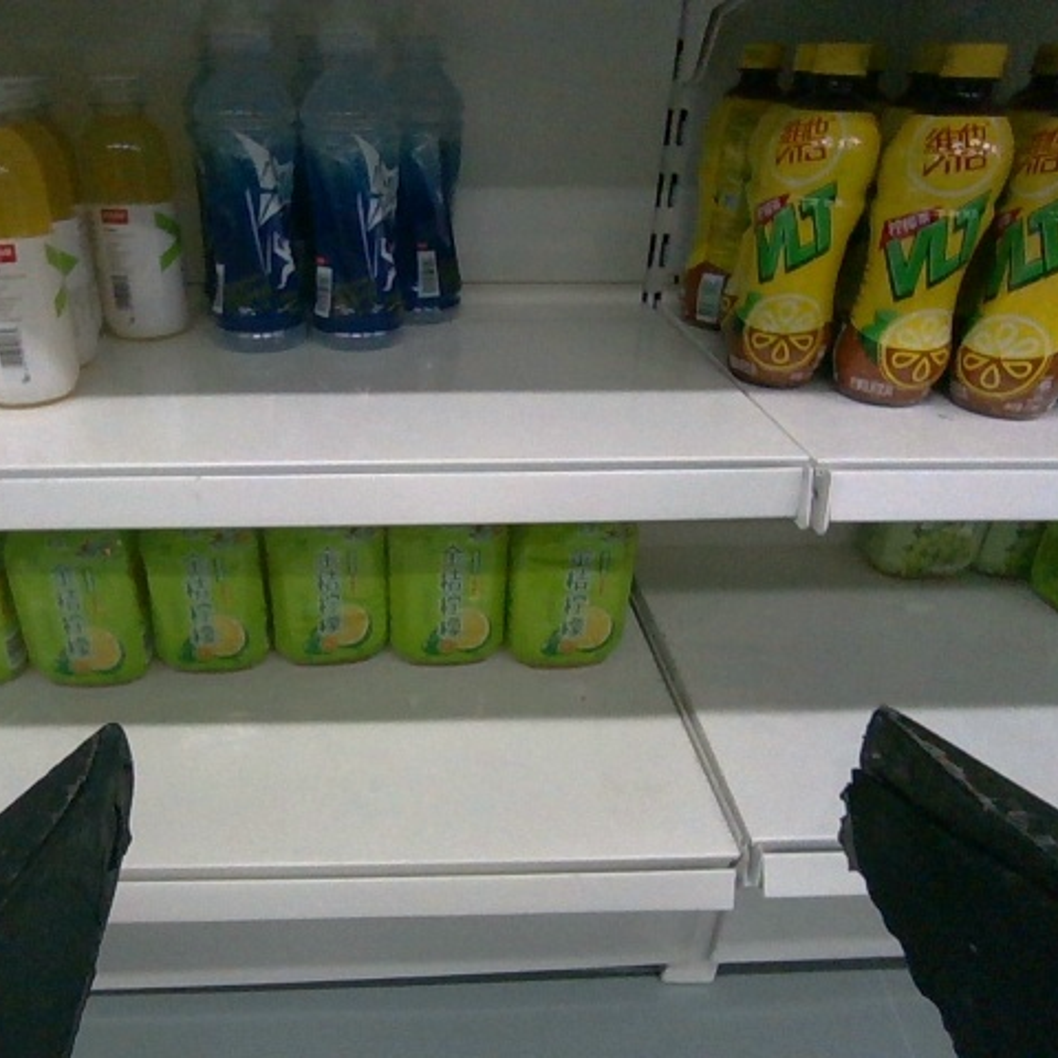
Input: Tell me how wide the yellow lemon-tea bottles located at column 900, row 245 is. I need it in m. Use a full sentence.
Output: The real-world width of the yellow lemon-tea bottles located at column 900, row 245 is close to 0.065 m.
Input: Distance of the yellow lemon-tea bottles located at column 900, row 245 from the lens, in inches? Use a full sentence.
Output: The estimated depth of the yellow lemon-tea bottles located at column 900, row 245 from the camera is 20.9 in.
